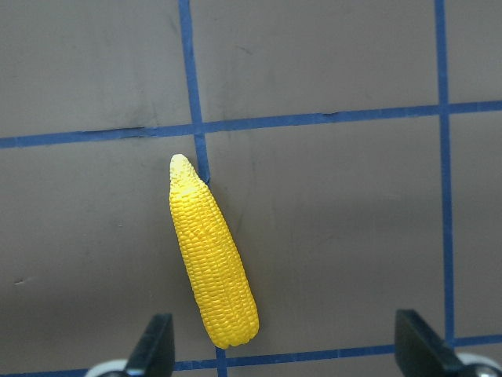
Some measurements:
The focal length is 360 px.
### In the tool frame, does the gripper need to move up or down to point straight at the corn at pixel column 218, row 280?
Go down.

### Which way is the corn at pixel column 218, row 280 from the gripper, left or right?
The answer is left.

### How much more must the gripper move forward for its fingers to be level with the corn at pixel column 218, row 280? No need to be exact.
16 centimeters along the approach axis.

